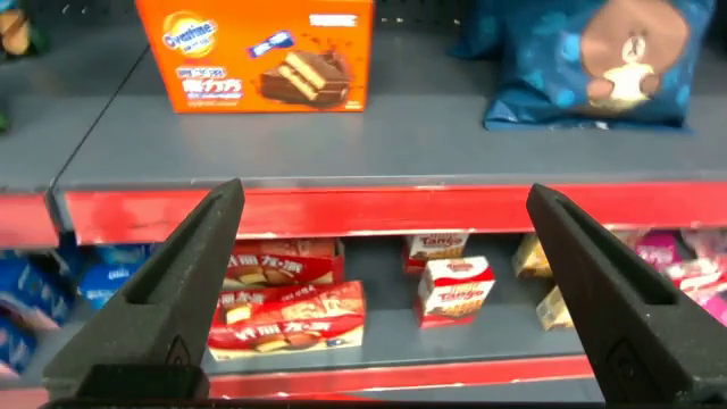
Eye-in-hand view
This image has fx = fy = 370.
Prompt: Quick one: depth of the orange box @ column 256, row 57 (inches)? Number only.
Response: 12.9

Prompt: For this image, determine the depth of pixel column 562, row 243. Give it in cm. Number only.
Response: 10.3

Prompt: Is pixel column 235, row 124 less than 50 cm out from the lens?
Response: yes

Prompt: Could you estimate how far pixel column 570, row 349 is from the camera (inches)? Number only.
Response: 25.8

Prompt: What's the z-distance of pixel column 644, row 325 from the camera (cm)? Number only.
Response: 7.2

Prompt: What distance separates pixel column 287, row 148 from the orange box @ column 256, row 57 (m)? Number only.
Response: 0.085

